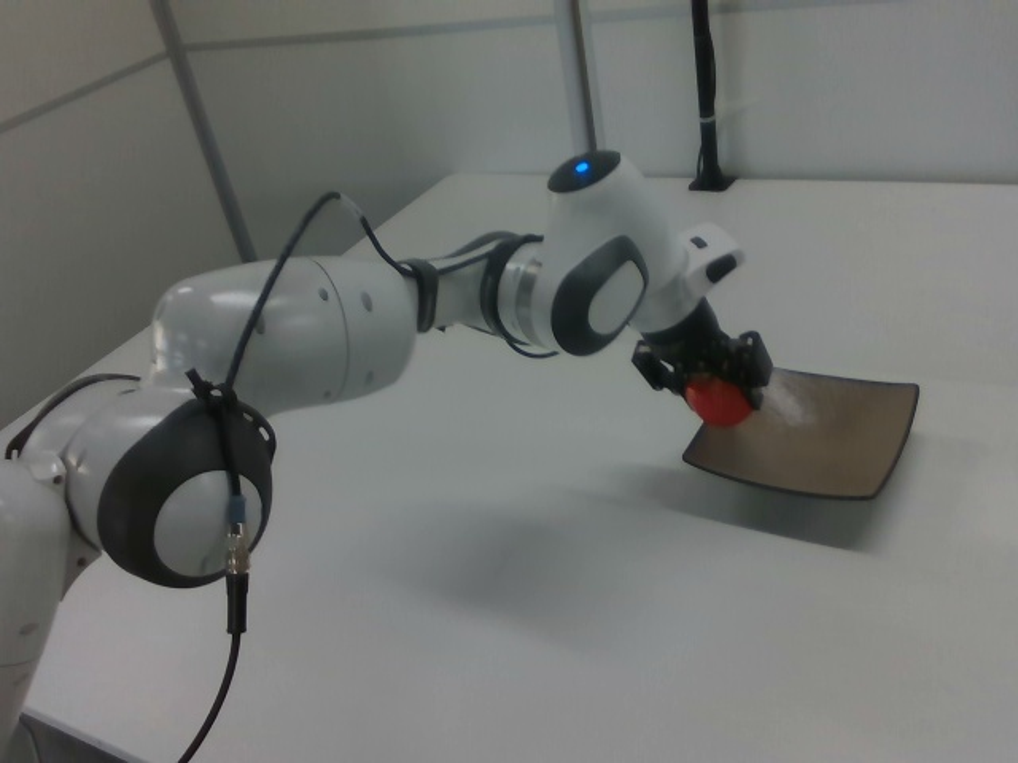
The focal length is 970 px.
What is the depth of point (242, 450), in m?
0.60
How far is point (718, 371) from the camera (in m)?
0.99
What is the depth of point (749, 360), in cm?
96.9
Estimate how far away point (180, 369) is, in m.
0.62
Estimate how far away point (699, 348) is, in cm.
96.0
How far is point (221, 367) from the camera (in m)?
0.62
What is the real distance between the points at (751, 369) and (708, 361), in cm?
4.4
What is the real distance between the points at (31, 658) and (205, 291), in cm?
25.2
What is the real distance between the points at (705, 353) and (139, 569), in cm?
60.8
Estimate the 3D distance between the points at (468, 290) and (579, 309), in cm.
12.4
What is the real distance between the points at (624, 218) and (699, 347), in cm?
18.2
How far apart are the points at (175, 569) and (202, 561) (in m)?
0.02
